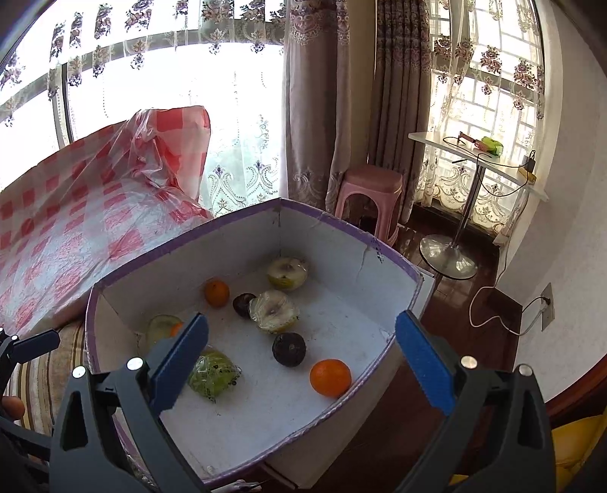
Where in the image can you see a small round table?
(474, 163)

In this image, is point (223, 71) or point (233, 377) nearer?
point (233, 377)

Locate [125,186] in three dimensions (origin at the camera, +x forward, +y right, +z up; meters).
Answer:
(0.441, -0.436, 0.157)

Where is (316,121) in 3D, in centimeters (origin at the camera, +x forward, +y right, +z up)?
(92.9, 6.2, 56.9)

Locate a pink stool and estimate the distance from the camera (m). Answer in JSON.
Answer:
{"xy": [374, 189], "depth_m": 1.026}

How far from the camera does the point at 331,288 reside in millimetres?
355

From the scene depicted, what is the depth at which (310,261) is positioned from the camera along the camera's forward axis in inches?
14.57

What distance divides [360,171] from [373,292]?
0.949 m

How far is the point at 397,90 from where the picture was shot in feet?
3.431

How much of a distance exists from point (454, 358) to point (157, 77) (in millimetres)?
1024

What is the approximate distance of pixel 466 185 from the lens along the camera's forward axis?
4.268ft

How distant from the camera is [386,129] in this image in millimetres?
1249

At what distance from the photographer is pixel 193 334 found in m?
0.091

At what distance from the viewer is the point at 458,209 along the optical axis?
143.4cm

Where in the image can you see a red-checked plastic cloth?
(56, 228)

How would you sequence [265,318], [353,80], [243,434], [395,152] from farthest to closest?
[395,152], [353,80], [265,318], [243,434]

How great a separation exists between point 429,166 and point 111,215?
1.658m

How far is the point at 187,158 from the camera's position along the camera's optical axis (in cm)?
42.5

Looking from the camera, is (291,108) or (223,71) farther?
(291,108)

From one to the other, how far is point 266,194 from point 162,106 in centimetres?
72.4
